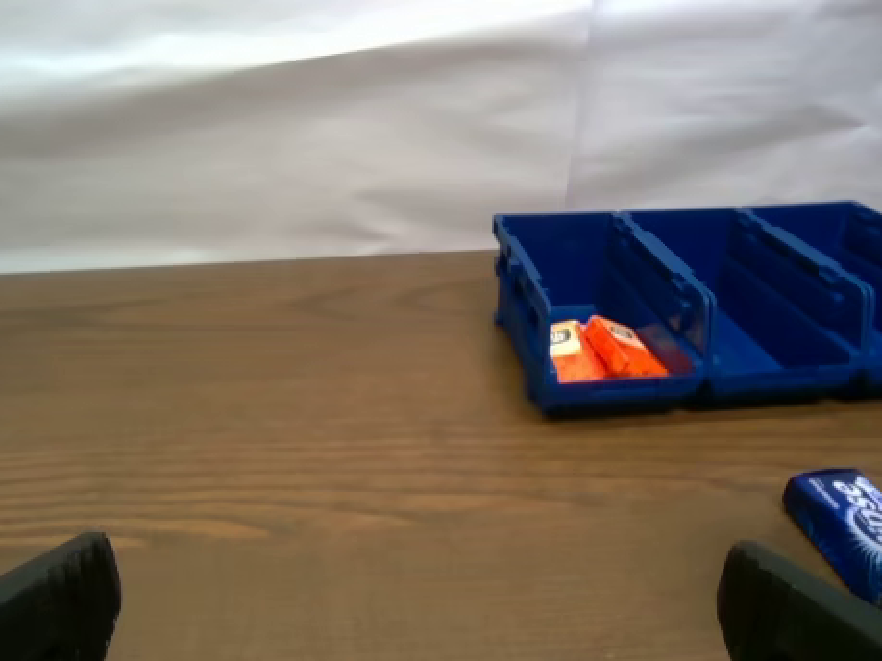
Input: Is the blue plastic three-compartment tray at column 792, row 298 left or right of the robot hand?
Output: That's right.
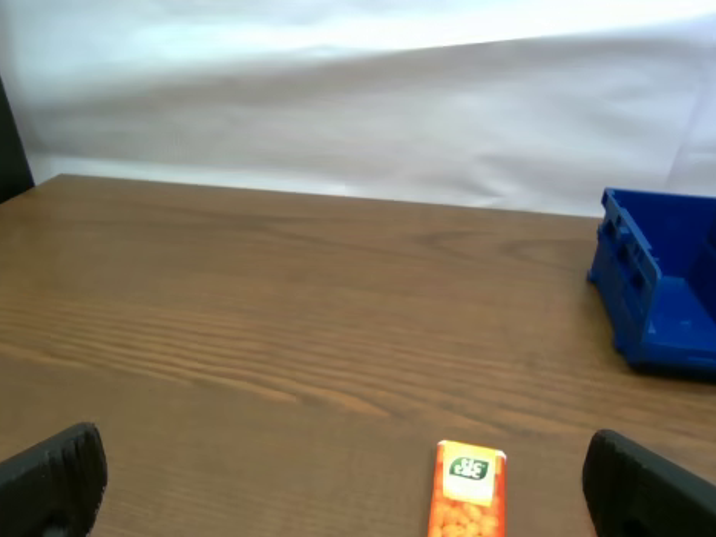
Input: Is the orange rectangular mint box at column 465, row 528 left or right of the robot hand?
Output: That's right.
